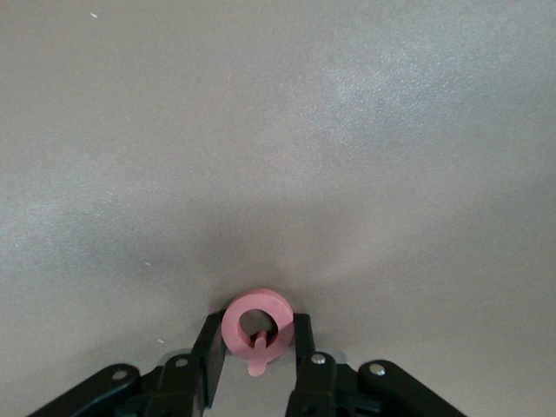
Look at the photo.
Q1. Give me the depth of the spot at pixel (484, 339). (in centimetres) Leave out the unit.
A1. 15.8

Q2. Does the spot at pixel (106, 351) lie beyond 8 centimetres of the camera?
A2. Yes

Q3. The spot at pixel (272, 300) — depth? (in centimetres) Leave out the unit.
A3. 14.6

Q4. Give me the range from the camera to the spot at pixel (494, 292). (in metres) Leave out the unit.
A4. 0.155

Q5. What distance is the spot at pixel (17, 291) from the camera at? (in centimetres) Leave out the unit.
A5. 15.6

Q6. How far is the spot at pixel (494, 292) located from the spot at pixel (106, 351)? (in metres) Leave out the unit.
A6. 0.185

